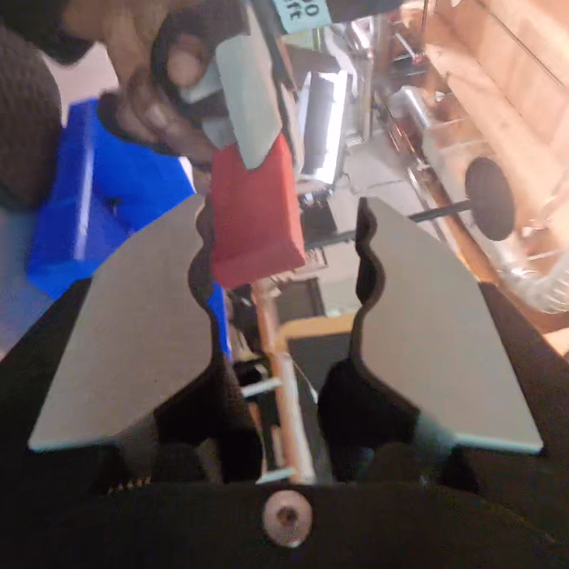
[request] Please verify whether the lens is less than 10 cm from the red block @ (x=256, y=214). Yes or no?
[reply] No.
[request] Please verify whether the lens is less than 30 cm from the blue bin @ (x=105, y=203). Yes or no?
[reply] No.
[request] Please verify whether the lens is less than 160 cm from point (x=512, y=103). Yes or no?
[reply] No.
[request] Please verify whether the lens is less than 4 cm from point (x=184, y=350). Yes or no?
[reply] No.
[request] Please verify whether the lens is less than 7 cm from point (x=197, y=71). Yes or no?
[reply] No.
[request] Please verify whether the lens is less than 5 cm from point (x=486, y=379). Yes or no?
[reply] No.
